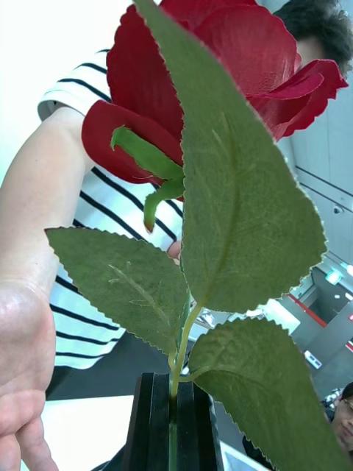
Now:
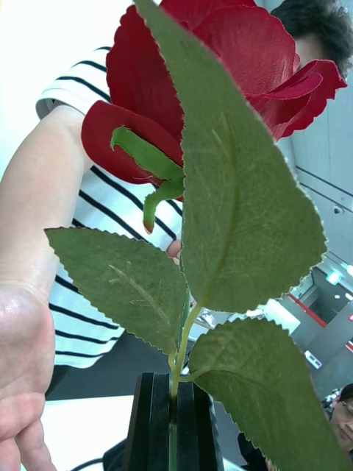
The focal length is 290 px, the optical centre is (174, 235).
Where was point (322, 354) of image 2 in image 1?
[322, 354]
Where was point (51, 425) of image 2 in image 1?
[52, 426]
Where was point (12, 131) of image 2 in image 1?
[13, 131]
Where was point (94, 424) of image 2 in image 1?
[95, 425]
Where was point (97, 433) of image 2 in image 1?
[98, 434]
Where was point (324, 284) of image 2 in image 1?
[324, 284]
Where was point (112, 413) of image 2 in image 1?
[112, 413]
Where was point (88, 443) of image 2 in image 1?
[89, 444]
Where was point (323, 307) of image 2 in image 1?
[323, 307]
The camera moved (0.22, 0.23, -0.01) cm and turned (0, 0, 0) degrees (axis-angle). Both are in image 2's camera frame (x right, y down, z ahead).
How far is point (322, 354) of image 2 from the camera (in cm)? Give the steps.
In image 1: (322, 354)
Lens distortion: small
With the camera's turn undone = (322, 354) rotated by (0, 0, 0) degrees = (322, 354)
Shift in x = 322 - 322 = 0 px, too small to triangulate
Depth ~ 469.5 cm
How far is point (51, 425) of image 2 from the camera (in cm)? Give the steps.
In image 1: (52, 426)
Lens distortion: small
With the camera's turn undone = (52, 426) rotated by (0, 0, 0) degrees = (52, 426)
Shift in x = 52 - 51 = 1 px, too small to triangulate
Depth ~ 54.8 cm
